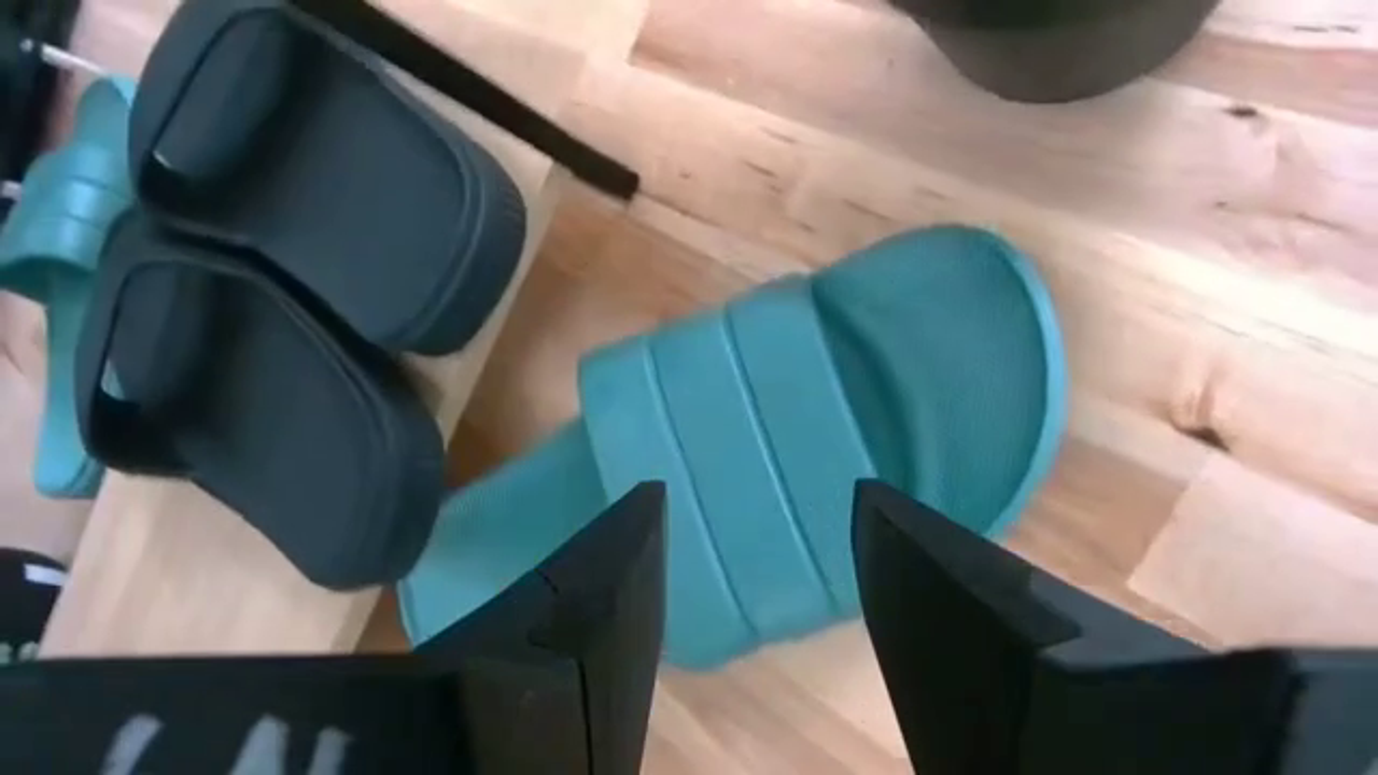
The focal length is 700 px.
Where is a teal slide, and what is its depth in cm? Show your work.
Position in the image: (797, 461)
Edge pixels: (676, 323), (792, 639)
Size in pixels = √((792 − 676)² + (639 − 323)²) = 337 px
Actual size ≈ 9.5 cm
Distance from the camera = focal length × actual size ÷ size in pixels = 700 × 9.5 ÷ 337 = 19.7 cm
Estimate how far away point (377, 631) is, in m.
0.328
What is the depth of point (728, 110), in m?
0.264
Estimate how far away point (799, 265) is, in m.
0.247
